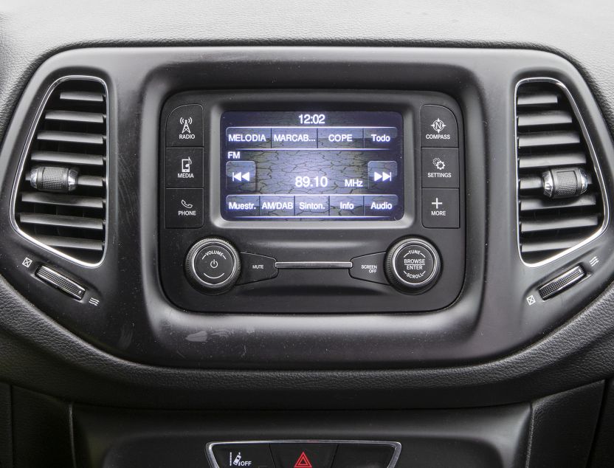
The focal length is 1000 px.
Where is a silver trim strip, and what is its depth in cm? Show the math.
Pixel: (23, 164)
Endpoints: (55, 253), (64, 76)
Size in the image = sqrt((64 - 55)^2 + (253 - 76)^2) = 177 px
True size: about 10.8 cm
Distance = focal length * true size / size in the image = 1000 * 10.8 / 177 = 61.0 cm
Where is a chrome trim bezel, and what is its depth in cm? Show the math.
Pixel: (304, 441)
Endpoints: (205, 448), (400, 446)
Size in the image = sqrt((400 - 205)^2 + (448 - 446)^2) = 195 px
True size: about 12.6 cm
Distance = focal length * true size / size in the image = 1000 * 12.6 / 195 = 64.6 cm
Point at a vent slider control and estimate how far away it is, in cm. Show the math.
Pixel: (54, 179)
Endpoints: (29, 178), (77, 180)
Size in the image = sqrt((77 - 29)^2 + (180 - 178)^2) = 48 px
True size: about 2.9 cm
Distance = focal length * true size / size in the image = 1000 * 2.9 / 48 = 60.4 cm
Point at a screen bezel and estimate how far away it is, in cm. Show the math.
Pixel: (311, 106)
Endpoints: (206, 152), (418, 149)
Size in the image = sqrt((418 - 206)^2 + (152 - 149)^2) = 212 px
True size: about 12.9 cm
Distance = focal length * true size / size in the image = 1000 * 12.9 / 212 = 60.8 cm
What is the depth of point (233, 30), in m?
0.602
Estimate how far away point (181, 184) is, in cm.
60.8
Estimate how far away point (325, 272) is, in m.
0.609
